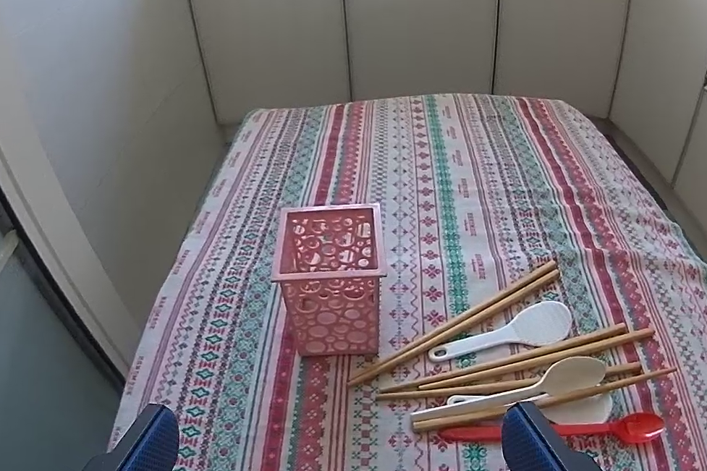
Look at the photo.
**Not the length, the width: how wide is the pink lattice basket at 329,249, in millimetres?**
Looks like 70 mm.

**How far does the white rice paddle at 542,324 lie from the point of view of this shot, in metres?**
0.37 m from the camera.

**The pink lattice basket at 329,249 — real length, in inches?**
Approximately 5 in.

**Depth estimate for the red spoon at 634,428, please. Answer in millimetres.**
Around 288 mm.

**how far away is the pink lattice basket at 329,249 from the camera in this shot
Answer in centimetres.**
37 cm.

